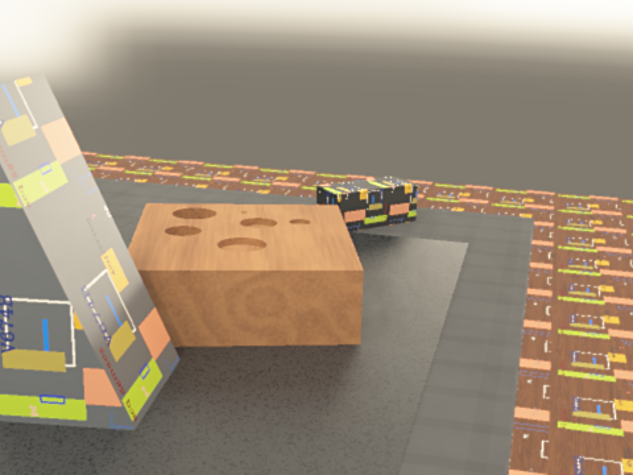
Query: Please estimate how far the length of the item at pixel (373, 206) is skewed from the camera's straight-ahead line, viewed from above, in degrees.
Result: around 55°
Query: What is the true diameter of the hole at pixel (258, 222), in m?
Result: around 0.029m
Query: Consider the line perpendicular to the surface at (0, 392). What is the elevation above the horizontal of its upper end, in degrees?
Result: around 0°
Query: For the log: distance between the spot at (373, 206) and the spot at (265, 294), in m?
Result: around 0.307m
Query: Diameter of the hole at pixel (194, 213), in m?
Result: around 0.035m
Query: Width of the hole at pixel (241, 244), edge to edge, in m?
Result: around 0.035m
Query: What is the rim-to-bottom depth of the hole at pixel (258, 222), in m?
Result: around 0.006m
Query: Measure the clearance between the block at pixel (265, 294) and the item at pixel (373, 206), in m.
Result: around 0.097m
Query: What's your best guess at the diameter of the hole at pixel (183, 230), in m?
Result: around 0.027m
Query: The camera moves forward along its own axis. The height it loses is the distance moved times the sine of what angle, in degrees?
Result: around 16°
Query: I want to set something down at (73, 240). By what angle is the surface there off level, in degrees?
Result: around 66°
